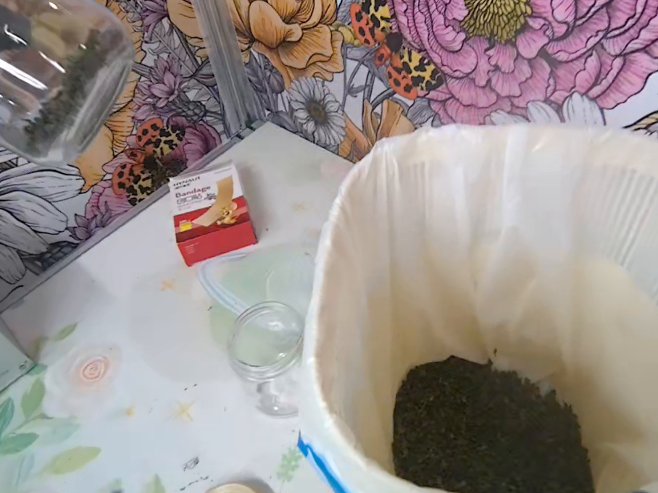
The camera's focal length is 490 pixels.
In this image, the depth of the spot at 225,175 is roughly 29 inches.
The spot at 619,231 lies at a distance from the spot at 330,342 of about 9 inches.
Between the spot at 330,342 and the spot at 468,399, the one that comes first in depth is the spot at 330,342.
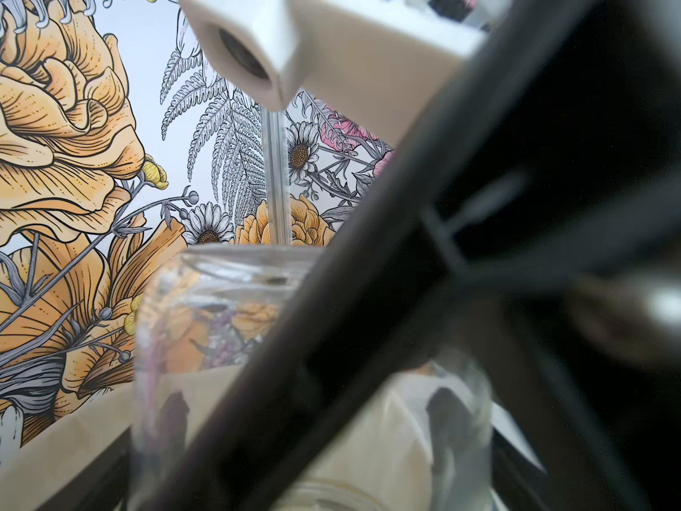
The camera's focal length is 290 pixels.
In this image, the depth of the spot at 26,430 is roughly 10 inches.
The spot at 56,264 lies at a distance from the spot at 19,425 of about 6 inches.
Between the spot at 501,490 and the spot at 19,425, the one that comes first in depth is the spot at 501,490.
